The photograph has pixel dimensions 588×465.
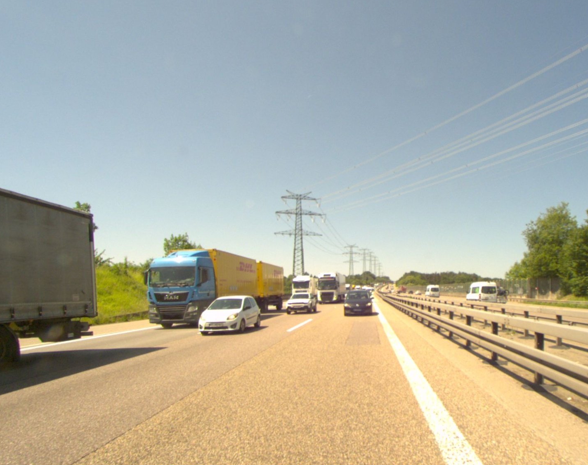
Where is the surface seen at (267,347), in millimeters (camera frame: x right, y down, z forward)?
(-729, 3482, 11175)

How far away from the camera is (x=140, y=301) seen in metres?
34.4

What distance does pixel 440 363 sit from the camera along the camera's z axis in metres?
7.44

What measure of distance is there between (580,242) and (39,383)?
49.1 m

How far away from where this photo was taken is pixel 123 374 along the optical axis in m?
8.51

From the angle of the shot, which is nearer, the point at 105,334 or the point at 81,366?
the point at 81,366

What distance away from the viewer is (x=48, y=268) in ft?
34.5

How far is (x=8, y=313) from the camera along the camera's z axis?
929 cm

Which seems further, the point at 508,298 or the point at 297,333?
the point at 508,298

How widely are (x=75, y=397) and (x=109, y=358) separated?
4487 mm

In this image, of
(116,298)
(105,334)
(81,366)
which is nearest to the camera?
(81,366)

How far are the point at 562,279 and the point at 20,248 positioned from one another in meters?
57.2

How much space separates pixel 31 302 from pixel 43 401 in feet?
12.7

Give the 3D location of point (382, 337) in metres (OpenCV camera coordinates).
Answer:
(3.08, 3.58, 12.16)

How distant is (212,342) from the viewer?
13553 mm

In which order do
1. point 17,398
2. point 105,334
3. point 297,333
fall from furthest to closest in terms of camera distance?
point 105,334, point 297,333, point 17,398

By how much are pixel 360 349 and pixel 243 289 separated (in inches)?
603

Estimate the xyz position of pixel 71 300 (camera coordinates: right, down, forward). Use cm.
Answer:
(-567, 189, 1099)

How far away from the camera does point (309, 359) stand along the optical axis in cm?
890

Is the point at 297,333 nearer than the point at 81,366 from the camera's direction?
No

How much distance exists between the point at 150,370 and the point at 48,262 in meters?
3.94

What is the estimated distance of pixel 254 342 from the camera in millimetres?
12509

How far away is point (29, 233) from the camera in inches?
401
